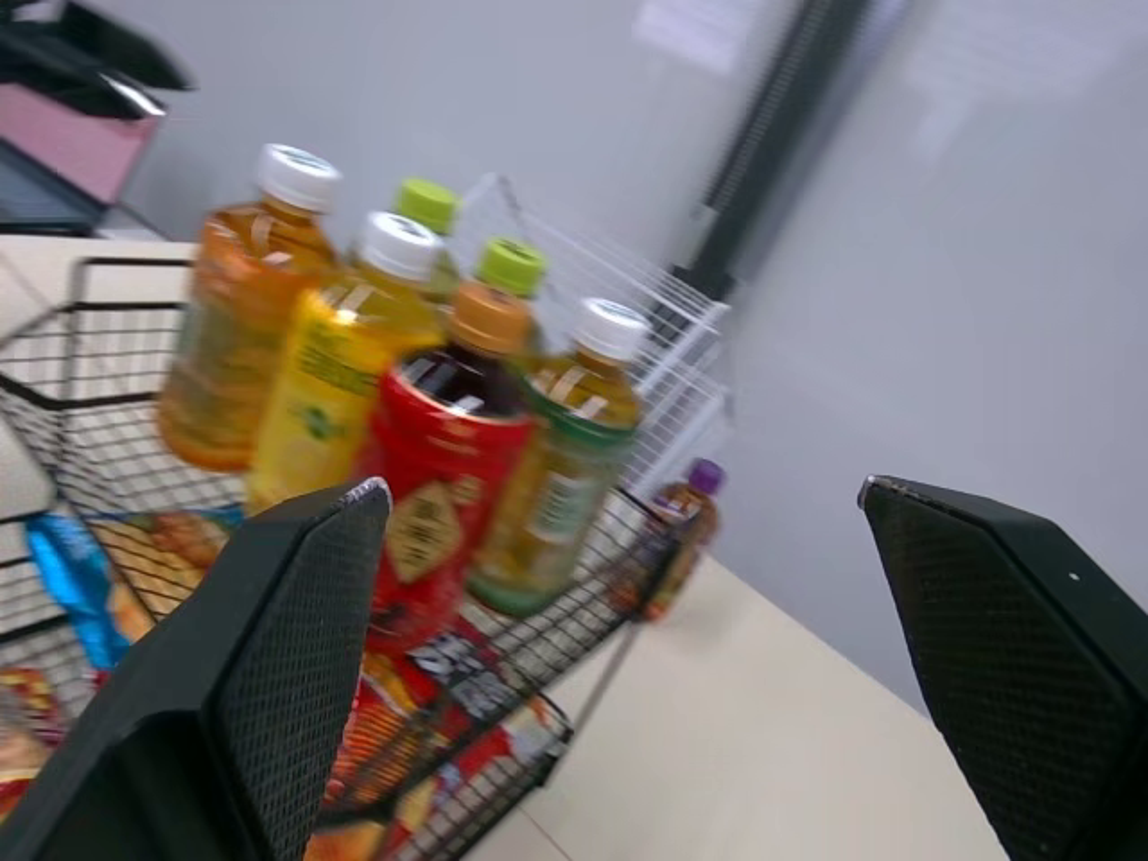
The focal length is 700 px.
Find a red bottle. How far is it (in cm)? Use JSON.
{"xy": [452, 426], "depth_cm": 24.6}
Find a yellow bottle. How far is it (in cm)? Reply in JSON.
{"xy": [368, 318], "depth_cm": 26.6}
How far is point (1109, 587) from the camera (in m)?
0.066
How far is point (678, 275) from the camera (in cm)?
81.3
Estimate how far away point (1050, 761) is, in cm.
6.4
